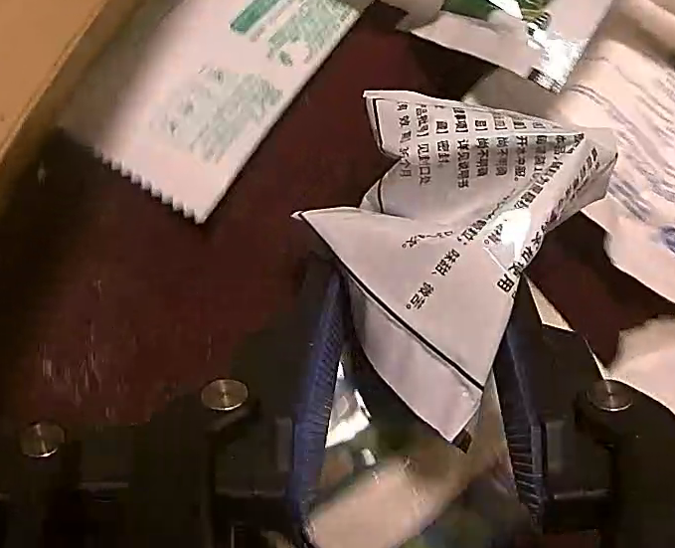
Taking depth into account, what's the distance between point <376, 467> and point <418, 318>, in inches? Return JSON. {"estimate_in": 1.7}
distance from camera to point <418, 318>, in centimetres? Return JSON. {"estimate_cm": 10.9}
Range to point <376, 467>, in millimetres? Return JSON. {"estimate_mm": 132}
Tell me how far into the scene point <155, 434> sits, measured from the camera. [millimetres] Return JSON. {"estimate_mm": 79}
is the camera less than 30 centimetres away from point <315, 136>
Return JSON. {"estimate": true}
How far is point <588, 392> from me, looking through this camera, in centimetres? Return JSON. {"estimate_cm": 8.2}
